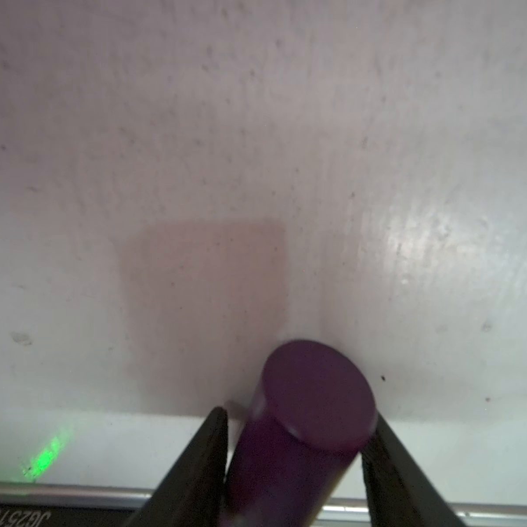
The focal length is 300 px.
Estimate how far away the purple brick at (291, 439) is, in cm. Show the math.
True size: about 2.8 cm
Edges: (246, 424), (351, 460)
Apparent size = sqrt((351 - 246)^2 + (460 - 424)^2) = 111 px
Depth = focal length * true size / apparent size = 300 * 2.8 / 111 = 7.6 cm
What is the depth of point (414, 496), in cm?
6.1
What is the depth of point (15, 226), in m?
0.07
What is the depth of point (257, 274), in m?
0.08
